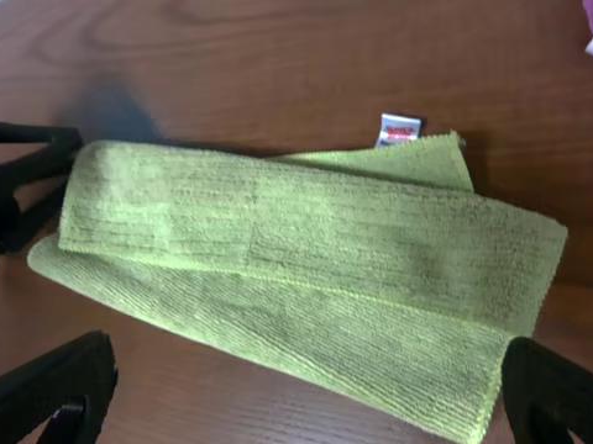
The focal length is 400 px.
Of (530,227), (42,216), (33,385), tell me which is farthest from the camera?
(42,216)

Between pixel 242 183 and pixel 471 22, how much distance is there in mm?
159

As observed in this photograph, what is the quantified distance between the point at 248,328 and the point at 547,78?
7.93 inches

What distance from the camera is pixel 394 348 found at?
18.9 cm

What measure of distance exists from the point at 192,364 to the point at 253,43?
225 mm

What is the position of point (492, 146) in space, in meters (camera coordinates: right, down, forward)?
(0.099, -0.038, 0.199)

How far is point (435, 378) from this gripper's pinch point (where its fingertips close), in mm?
108

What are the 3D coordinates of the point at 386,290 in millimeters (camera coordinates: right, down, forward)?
(43, 33, 193)

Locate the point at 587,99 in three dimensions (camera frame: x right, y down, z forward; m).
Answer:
(0.139, -0.059, 0.186)

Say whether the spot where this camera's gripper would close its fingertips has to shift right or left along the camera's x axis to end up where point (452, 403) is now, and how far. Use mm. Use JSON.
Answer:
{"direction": "right", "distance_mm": 65}

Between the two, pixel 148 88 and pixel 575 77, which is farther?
pixel 148 88

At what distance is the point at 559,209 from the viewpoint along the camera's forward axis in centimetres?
17.8

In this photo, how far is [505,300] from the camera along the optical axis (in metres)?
0.168

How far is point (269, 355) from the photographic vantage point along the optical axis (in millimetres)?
210

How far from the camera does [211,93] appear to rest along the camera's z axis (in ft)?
0.979

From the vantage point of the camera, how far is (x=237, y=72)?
0.960ft

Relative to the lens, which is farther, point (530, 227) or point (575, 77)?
point (575, 77)

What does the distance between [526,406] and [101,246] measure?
0.252 meters

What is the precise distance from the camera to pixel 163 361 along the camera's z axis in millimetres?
249

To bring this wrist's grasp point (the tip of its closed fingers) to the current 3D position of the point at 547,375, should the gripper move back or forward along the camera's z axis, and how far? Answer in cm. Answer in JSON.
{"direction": "back", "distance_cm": 1.7}

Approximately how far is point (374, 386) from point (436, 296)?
0.051 metres

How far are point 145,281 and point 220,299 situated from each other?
57 millimetres

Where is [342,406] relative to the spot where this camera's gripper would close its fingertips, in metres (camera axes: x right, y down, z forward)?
(0.021, 0.056, 0.101)

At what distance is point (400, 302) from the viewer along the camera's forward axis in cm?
19.0

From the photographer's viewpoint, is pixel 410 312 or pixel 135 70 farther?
pixel 135 70

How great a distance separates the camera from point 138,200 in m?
0.260

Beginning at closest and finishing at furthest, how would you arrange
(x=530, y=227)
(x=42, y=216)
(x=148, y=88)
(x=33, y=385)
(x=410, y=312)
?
(x=33, y=385) → (x=530, y=227) → (x=410, y=312) → (x=42, y=216) → (x=148, y=88)
